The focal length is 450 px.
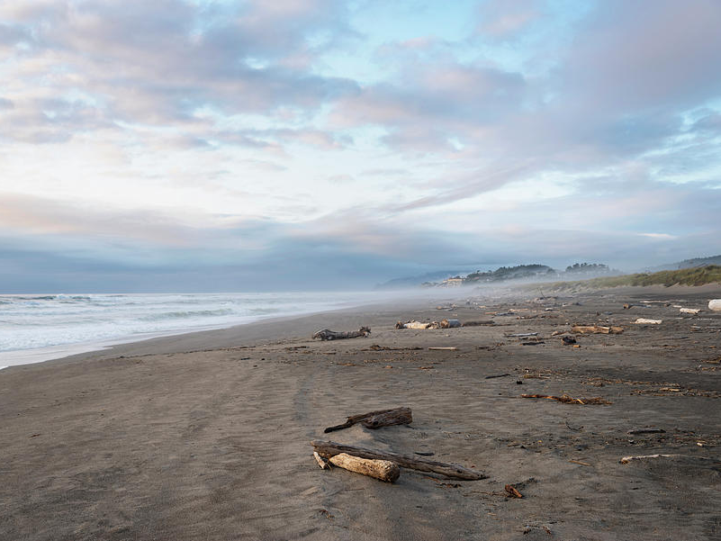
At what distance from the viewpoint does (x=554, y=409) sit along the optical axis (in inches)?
251

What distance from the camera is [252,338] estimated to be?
1979 centimetres

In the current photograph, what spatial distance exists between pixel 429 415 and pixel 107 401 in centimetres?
591

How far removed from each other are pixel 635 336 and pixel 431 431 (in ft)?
36.9

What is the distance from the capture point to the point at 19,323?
29.1 m

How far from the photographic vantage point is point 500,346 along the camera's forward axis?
13.3 meters

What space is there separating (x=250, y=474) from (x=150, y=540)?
1.23m

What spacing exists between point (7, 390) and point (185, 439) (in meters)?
7.17

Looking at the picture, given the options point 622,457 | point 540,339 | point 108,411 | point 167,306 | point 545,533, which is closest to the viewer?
point 545,533

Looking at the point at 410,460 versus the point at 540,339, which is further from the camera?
the point at 540,339

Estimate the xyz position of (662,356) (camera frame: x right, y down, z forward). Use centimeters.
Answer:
(695, 198, 1055)

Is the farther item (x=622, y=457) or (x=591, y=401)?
(x=591, y=401)

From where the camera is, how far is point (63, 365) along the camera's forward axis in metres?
12.8

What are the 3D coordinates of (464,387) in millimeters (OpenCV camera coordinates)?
(1872, 2116, 8114)

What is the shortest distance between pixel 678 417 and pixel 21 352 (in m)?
20.9

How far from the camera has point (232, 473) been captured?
4.25 m

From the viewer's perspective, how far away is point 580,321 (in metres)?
19.1

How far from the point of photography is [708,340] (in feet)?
40.3

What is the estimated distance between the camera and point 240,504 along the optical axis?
3571 millimetres

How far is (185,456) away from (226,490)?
1.20 m

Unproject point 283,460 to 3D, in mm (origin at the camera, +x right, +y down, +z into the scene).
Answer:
(-797, 1951, 4545)

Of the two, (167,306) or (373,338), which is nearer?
(373,338)

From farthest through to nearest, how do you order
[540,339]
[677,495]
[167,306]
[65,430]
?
[167,306] > [540,339] > [65,430] > [677,495]
